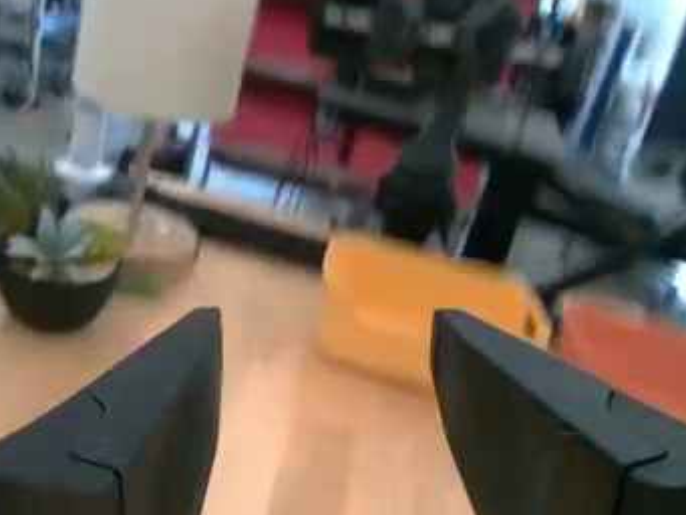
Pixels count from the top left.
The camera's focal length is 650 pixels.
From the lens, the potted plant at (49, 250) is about 46.2 cm away.
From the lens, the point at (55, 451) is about 5.9 cm away.
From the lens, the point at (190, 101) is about 56.4 cm away.
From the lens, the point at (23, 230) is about 47.3 cm away.
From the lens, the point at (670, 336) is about 68.8 cm away.
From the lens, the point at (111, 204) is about 70.4 cm away.
